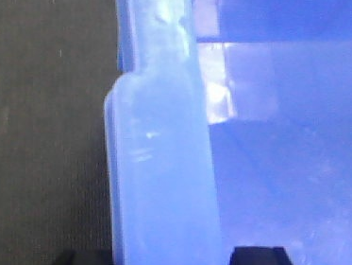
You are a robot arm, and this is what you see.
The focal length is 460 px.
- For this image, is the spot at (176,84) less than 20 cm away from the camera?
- Yes.
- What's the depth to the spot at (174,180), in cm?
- It's about 9.8 cm away.
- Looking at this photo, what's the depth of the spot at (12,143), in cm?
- The camera is 32.7 cm from the spot at (12,143).
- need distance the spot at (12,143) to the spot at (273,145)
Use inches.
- About 7.0 in.
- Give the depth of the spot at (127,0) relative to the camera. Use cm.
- Somewhere near 10.9 cm.
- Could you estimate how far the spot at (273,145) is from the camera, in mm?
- I'd estimate 295 mm.
